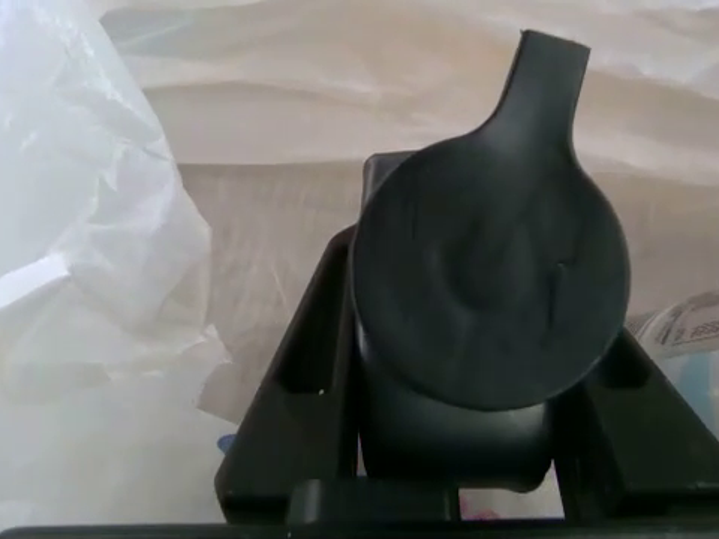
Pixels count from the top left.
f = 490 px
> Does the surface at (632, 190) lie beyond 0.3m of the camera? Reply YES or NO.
NO
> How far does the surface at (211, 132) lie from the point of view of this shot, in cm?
18.8cm, roughly.
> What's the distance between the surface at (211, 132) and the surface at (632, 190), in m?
It comes to 0.163m.
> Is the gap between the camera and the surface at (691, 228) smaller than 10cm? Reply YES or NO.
NO
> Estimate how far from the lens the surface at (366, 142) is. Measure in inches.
It's 7.5in away.
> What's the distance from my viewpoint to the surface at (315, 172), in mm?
It's roughly 195mm from the lens.
